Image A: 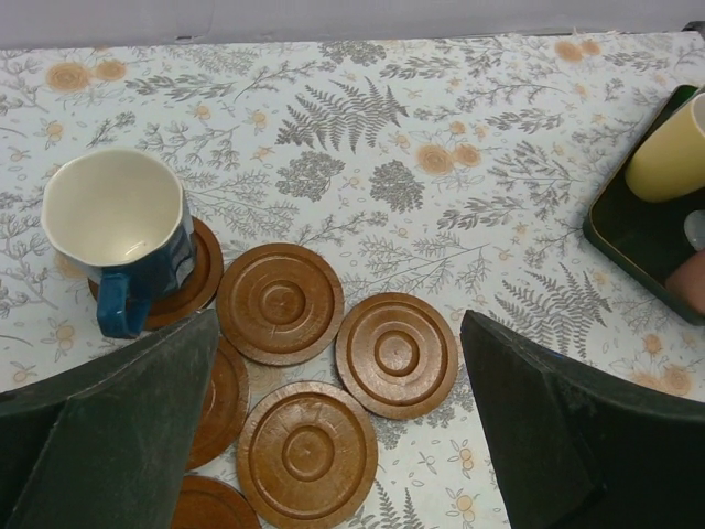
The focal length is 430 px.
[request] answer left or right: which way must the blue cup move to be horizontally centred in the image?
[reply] Right
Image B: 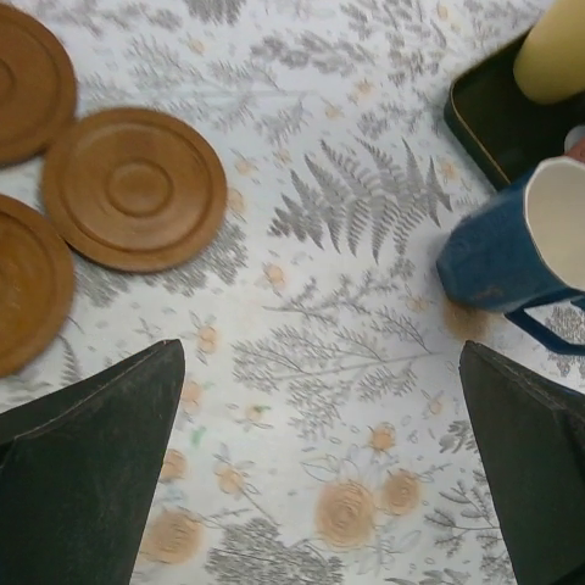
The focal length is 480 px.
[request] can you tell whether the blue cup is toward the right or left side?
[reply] Right
